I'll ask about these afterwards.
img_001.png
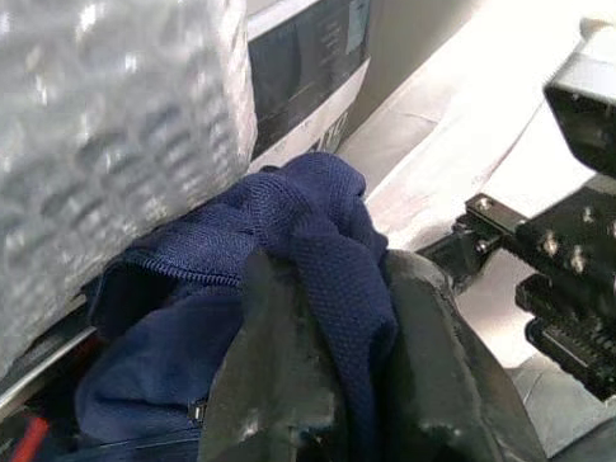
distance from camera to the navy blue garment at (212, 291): 106 mm
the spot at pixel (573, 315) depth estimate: 164 mm
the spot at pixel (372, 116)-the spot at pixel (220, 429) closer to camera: the spot at pixel (220, 429)
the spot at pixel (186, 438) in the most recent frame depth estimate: 119 mm
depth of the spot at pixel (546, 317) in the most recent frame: 176 mm
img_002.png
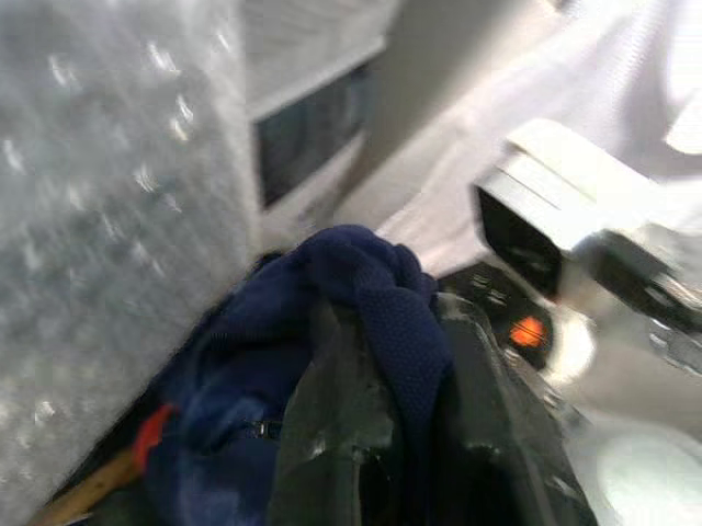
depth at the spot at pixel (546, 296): 157 mm
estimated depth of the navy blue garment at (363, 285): 74 mm
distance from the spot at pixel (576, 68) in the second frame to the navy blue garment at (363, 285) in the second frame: 327 mm
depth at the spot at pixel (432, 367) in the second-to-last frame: 63 mm
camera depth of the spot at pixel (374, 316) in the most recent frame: 68 mm
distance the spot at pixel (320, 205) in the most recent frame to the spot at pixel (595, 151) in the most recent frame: 303 mm
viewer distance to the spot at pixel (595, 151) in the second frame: 120 mm
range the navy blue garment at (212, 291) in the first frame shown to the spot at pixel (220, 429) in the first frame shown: 47 mm
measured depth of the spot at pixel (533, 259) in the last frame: 140 mm
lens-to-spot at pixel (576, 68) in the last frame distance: 322 mm
